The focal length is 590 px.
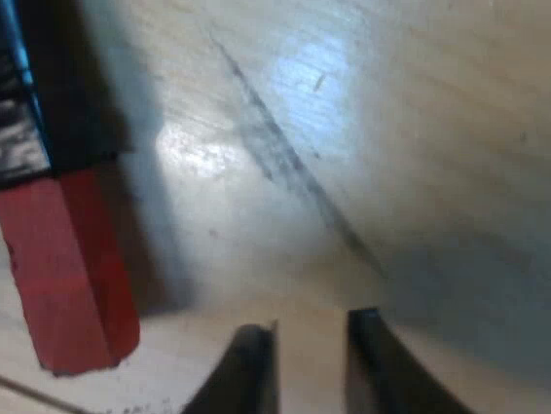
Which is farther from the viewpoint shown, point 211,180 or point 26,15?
point 211,180

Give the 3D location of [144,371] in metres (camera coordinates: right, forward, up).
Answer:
(-0.038, 0.174, -0.048)

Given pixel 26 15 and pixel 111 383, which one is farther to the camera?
pixel 111 383

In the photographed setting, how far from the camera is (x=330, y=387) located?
0.162m

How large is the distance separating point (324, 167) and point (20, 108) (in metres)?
0.069

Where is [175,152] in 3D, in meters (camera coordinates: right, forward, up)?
(-0.025, 0.153, 0.014)

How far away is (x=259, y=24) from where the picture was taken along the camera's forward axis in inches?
5.48

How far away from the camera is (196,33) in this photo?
14.3 centimetres

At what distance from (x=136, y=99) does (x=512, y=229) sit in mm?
97

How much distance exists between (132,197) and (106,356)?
42 millimetres

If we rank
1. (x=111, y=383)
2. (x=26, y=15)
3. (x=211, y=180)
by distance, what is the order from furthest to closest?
(x=111, y=383) → (x=211, y=180) → (x=26, y=15)

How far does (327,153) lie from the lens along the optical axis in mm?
144

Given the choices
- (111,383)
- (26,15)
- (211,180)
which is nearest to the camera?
(26,15)

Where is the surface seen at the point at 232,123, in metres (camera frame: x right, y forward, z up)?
(-0.011, 0.147, 0.021)

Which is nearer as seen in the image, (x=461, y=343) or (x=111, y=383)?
(x=461, y=343)

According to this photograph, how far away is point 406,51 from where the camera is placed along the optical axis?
5.26 inches

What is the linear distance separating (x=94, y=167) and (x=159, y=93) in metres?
0.028

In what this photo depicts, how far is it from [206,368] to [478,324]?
0.248 ft

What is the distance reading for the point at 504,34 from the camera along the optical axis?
0.128 metres

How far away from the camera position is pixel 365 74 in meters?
0.137

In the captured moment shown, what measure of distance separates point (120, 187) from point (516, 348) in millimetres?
110

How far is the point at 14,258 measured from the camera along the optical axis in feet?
0.464

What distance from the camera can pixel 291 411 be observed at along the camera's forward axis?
0.549 ft
